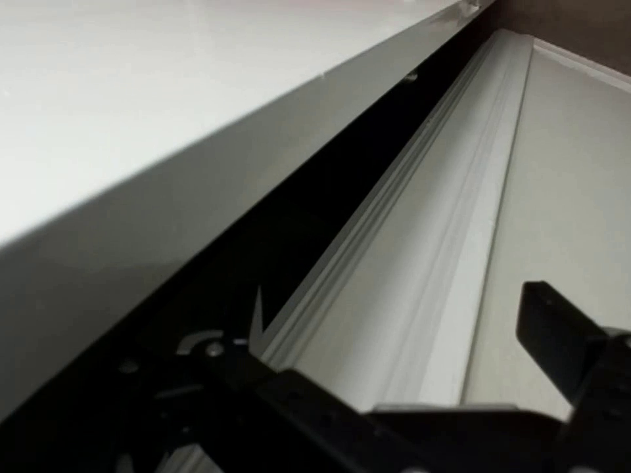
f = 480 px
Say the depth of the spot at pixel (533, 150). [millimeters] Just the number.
636
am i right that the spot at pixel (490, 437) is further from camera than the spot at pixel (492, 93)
No.
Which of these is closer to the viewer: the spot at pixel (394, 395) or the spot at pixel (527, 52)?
spot at pixel (394, 395)
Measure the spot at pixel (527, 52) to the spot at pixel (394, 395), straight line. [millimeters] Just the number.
1114
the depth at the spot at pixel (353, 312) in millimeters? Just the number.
277
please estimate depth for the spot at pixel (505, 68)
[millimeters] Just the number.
903
